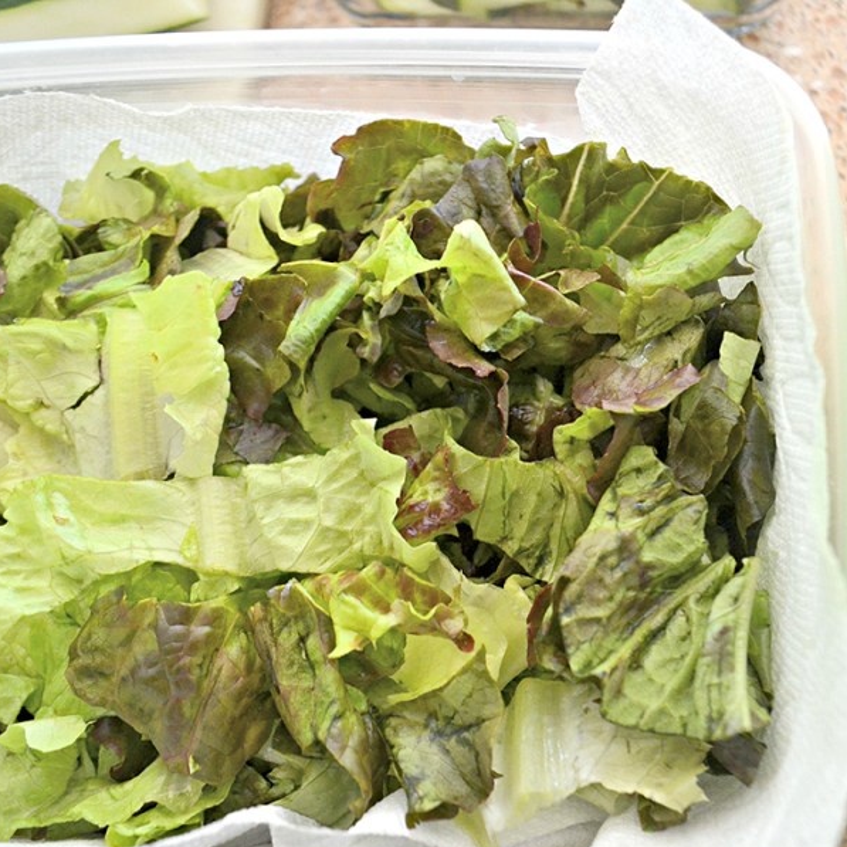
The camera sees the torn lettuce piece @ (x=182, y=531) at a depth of 15.5 inches.
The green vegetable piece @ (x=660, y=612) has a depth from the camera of 14.4 inches.
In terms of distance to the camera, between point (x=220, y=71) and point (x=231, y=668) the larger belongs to point (x=220, y=71).
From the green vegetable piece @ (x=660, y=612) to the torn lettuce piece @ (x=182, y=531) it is 4.8 inches.
